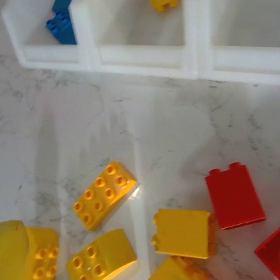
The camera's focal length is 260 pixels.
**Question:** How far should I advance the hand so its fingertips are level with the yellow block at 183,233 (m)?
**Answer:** Approximately 0.073 meters.

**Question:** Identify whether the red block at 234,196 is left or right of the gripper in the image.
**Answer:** Easy: right.

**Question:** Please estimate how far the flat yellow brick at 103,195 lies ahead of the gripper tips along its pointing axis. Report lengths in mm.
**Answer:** That'd be 133 millimeters.

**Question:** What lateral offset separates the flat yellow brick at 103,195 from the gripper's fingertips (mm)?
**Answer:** Best guess: 51 millimeters left.

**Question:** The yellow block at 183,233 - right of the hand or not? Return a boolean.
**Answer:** true

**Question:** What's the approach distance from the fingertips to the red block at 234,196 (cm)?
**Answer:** Around 8.1 centimeters to go.

